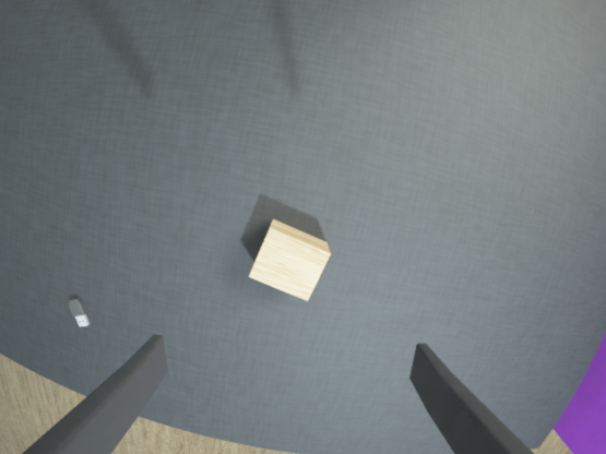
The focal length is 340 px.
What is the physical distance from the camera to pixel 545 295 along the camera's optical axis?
0.286m

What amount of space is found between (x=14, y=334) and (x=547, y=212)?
1.981ft

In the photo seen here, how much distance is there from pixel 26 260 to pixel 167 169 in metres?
0.198

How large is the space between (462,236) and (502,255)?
0.051 metres

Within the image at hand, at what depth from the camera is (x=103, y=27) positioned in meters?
0.227

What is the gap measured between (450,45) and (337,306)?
243 mm

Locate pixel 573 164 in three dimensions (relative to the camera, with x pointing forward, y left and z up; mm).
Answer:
(258, -271, 62)

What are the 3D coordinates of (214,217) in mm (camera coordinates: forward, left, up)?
(264, 71, 7)

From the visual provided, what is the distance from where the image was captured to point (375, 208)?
0.265 metres

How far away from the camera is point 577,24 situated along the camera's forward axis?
227 mm

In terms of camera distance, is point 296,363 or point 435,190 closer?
point 435,190

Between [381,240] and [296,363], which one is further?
[296,363]

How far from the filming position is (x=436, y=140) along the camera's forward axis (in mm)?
254

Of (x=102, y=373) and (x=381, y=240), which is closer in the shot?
(x=381, y=240)

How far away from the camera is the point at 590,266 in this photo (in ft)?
0.922

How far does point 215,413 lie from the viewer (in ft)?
1.003

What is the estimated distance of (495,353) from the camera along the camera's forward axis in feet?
0.975

